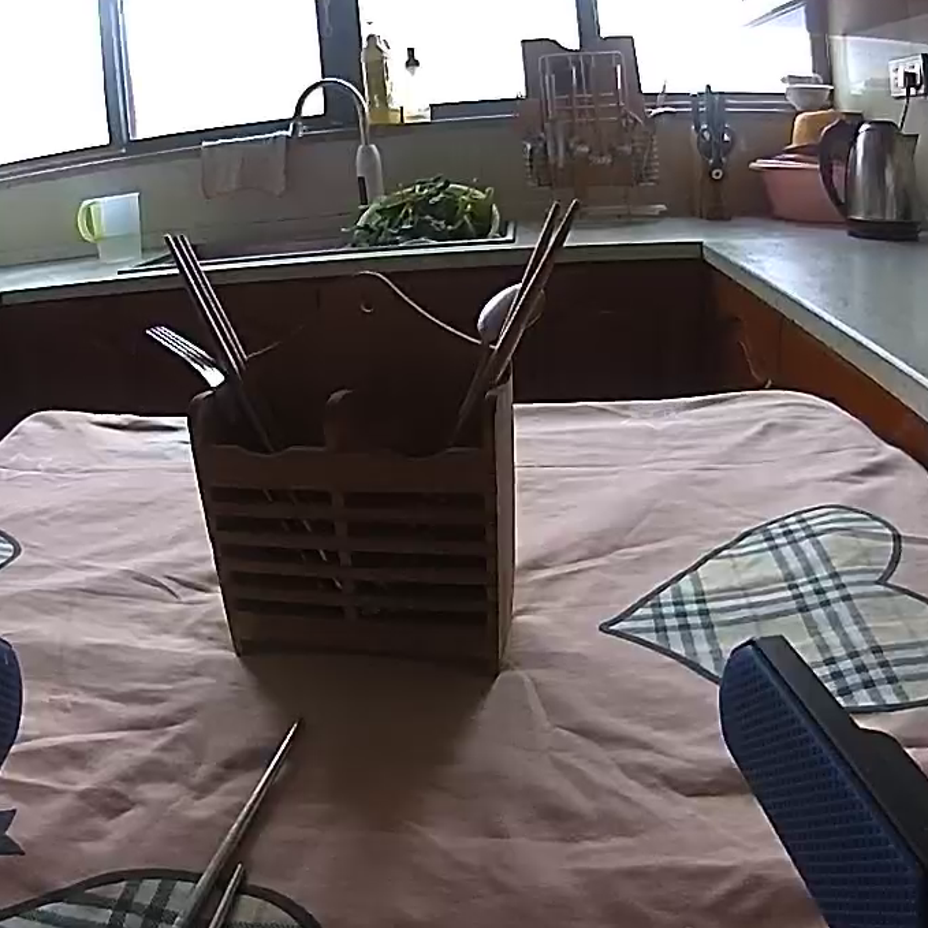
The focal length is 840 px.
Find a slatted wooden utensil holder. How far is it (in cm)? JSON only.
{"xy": [343, 544], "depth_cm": 39.9}
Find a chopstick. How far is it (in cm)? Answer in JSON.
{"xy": [222, 858], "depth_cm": 28.1}
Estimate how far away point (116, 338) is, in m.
1.686
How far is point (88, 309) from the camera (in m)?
1.679
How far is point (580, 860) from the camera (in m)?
0.265
